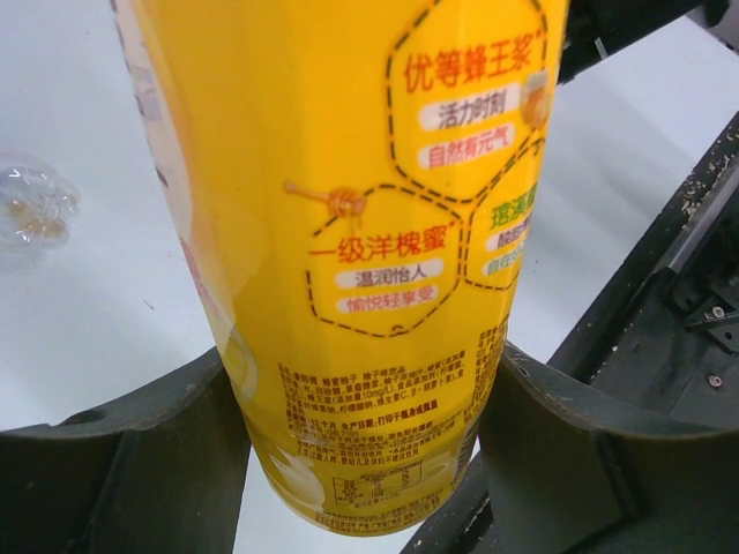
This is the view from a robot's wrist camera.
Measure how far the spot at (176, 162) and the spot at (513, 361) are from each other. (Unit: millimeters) ~85 mm
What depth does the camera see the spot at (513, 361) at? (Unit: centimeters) ~10.9 cm
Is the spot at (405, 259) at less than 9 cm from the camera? yes
